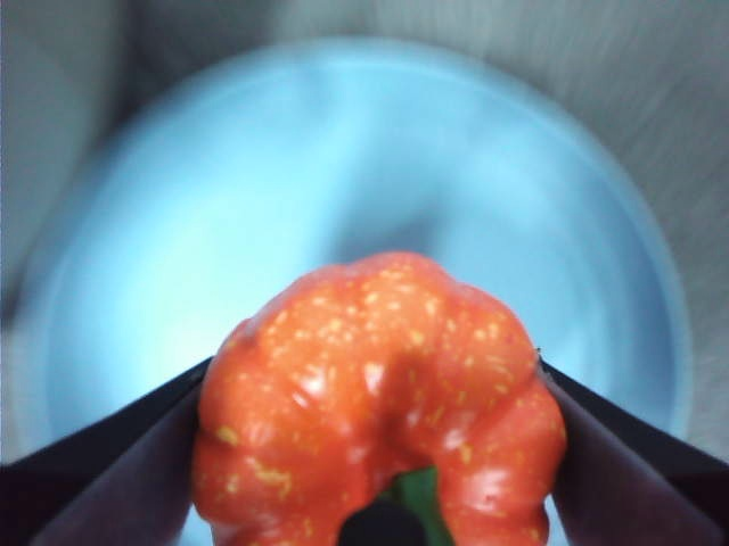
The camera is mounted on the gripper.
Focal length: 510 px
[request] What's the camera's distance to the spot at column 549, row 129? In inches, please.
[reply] about 6.4 inches
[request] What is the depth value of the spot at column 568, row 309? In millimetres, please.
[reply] about 182 millimetres
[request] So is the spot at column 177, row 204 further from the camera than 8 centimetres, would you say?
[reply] yes
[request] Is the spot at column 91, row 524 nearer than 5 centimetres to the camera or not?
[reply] no
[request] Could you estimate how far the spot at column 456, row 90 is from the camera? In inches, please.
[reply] about 6.5 inches
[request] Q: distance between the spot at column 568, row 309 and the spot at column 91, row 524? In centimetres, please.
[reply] about 15.4 centimetres
